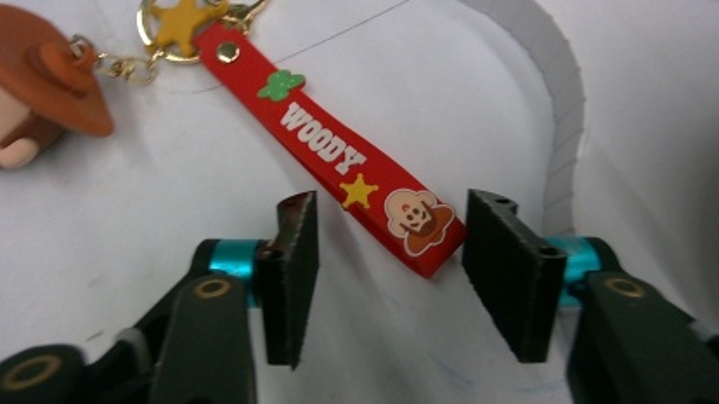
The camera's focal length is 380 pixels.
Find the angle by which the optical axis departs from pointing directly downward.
approx. 19 deg
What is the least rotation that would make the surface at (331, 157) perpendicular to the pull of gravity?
approx. 17 deg
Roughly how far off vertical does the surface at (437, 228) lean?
approx. 85 deg
